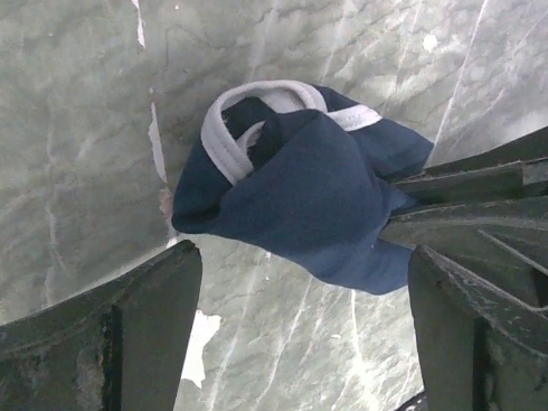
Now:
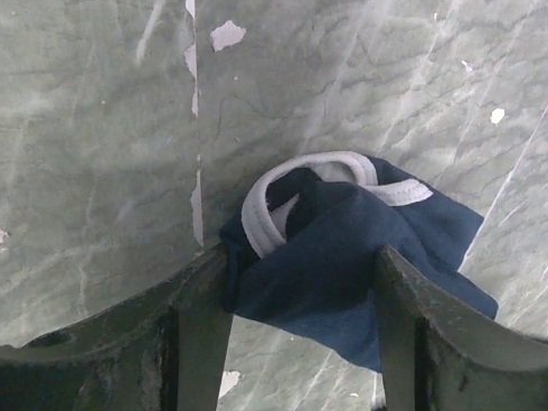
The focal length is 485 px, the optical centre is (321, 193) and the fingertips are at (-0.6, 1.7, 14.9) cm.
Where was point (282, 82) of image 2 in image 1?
[222, 11]
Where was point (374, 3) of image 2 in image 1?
out of view
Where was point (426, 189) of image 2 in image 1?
[375, 114]
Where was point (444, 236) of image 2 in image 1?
[397, 160]
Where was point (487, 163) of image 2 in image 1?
[427, 90]
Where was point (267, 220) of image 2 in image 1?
[234, 146]
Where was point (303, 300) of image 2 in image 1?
[277, 235]
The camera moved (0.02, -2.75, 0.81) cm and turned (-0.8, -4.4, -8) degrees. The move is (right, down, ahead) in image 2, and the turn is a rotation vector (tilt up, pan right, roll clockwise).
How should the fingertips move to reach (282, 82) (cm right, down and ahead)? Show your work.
In image 1: (222, 11)
Lens distortion: small
With the camera's turn undone = (222, 11) rotated by (0.8, 4.4, 8) degrees = (286, -4)
Shift in y = -4 − 82 = -86 px
Pixels from centre = -4 − 193 = -197 px
Depth = (focal length × move down − pixels from centre × move ahead) / shift = (485 × (-2.75) − (-197) × 0.81) / (-86) = (-1333.75 − (-159.57)) / (-86) = -1174.18 / (-86) = 13.7 cm
Right of the camera = (x − centre x) × depth / focal length = (282 − 321) × 13.7 / 485 = -1.1 cm
Down from the camera = (y − centre y) × depth / focal length = (82 − 193) × 13.7 / 485 = -3.1 cm
From the fingertips = (right, down, depth) − fingertips = (-1.1, -3.1, 13.7) − (-0.6, 1.7, 14.9) = (-0.5, -4.8, -1.2) cm
Between the fingers? no
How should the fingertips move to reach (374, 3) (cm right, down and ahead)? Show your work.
In image 1: out of view, so can't triangulate
Depth by eye ≈ 13.7 cm
Right of the camera = (x − centre x) × depth / focal length = (374 − 321) × 13.7 / 485 = 1.5 cm
Down from the camera = (y − centre y) × depth / focal length = (3 − 193) × 13.7 / 485 = -5.4 cm
From the fingertips = (right, down, depth) − fingertips = (1.5, -5.4, 13.7) − (-0.6, 1.7, 14.9) = (2.1, -7.1, -1.2) cm
Between the fingers? no
